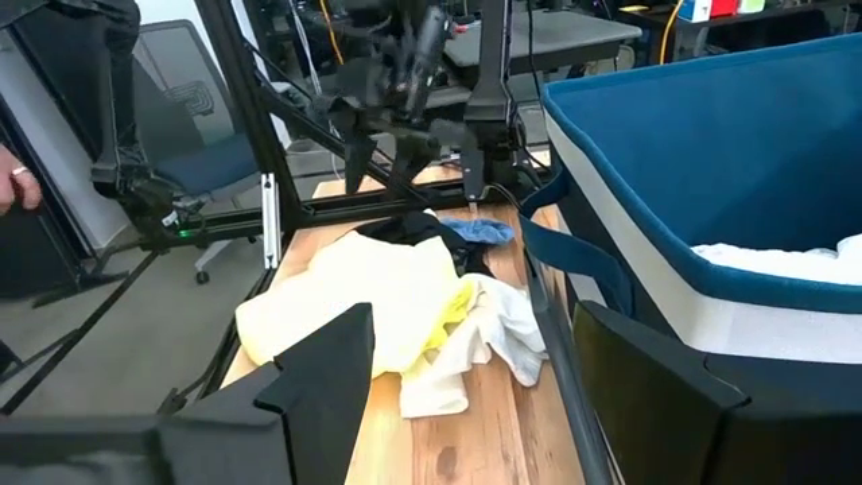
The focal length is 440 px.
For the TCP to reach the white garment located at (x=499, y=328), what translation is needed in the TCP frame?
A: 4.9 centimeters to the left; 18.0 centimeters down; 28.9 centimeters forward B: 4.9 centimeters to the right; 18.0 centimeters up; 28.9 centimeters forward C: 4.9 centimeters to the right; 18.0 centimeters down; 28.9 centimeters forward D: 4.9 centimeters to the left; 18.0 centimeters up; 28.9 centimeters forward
C: 4.9 centimeters to the right; 18.0 centimeters down; 28.9 centimeters forward
